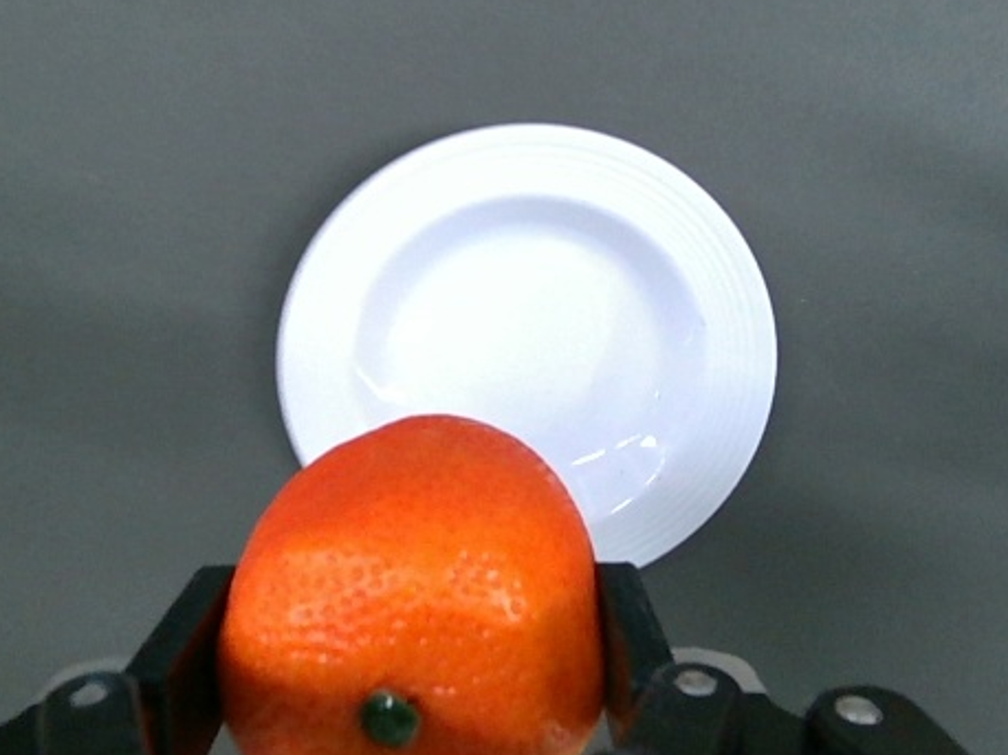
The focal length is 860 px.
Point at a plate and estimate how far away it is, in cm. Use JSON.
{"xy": [533, 278], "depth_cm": 39.1}
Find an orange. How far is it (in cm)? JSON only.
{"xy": [410, 652], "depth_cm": 12.3}
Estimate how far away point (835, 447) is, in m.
0.42
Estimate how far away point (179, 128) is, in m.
0.39
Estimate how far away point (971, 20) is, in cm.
37.1
